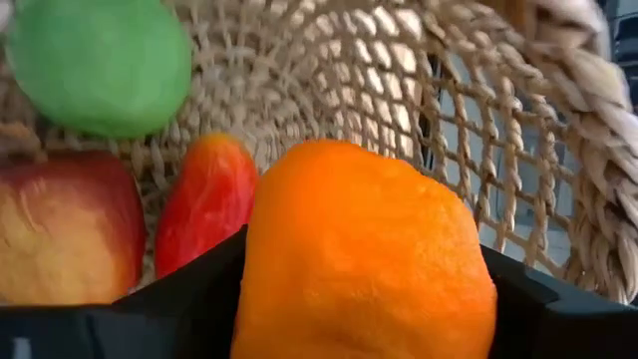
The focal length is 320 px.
- What distance is there between the green apple at (100, 65) and the round orange fruit at (364, 259)?
- 5.9 inches
- distance from the spot at (398, 99) to the spot at (151, 62)?
- 6.8 inches
- What is the distance between the spot at (472, 188) and the spot at (287, 278), measured point to point?
- 7.4 inches
